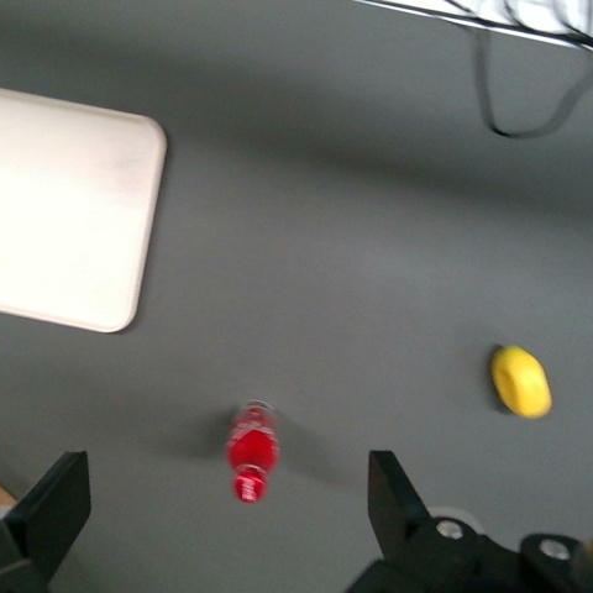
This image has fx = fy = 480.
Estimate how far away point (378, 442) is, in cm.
61.0
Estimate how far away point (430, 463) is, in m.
0.610
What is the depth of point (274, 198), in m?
0.589
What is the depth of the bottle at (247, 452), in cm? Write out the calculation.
Real span ≈ 5.4 cm
Opposite edges: (226, 452), (278, 452)
Span in the image = 278 − 226 = 52 px
Distance from the camera = focal length × real span / span in the image = 480 × 5.4 / 52 = 49.8 cm
